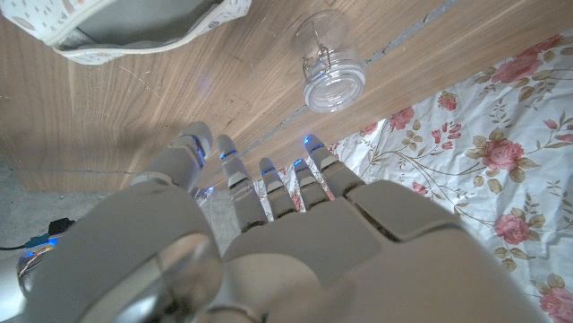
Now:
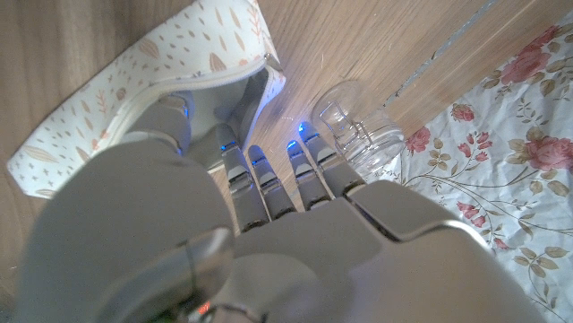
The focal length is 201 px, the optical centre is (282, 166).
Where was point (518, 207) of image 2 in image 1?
[458, 195]
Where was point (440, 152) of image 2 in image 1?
[416, 133]
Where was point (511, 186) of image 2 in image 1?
[460, 176]
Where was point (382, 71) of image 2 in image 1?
[370, 15]
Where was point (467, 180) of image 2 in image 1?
[428, 164]
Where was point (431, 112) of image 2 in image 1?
[419, 92]
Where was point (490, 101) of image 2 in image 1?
[474, 96]
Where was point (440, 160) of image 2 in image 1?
[413, 141]
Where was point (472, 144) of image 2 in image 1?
[444, 132]
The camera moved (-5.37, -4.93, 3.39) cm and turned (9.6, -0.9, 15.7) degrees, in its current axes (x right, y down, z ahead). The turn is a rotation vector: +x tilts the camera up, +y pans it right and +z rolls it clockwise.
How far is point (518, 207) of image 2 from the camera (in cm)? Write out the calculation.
Same point in image 1: (458, 195)
Lens distortion: small
Without the rotation = (458, 195) rotated by (-9.6, 0.9, -15.7) degrees = (473, 179)
Parallax in x = 473 - 518 = -45 px
Pixels from centre = 473 - 282 = 191 px
Depth = (focal length * move right - pixels from centre * move ahead) / parallax = (201 * (-5.37) - 191 * 3.39) / (-45) = (-1079.37 - 647.49) / (-45) = -1726.86 / (-45) = 38.4 cm
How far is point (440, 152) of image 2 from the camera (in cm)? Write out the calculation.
Same point in image 1: (416, 133)
Lens distortion: small
Without the rotation = (416, 133) rotated by (-9.6, 0.9, -15.7) degrees = (408, 132)
Parallax in x = 408 - 440 = -32 px
Pixels from centre = 408 - 282 = 126 px
Depth = (focal length * move right - pixels from centre * move ahead) / parallax = (201 * (-5.37) - 126 * 3.39) / (-32) = (-1079.37 - 427.14) / (-32) = -1506.51 / (-32) = 47.1 cm
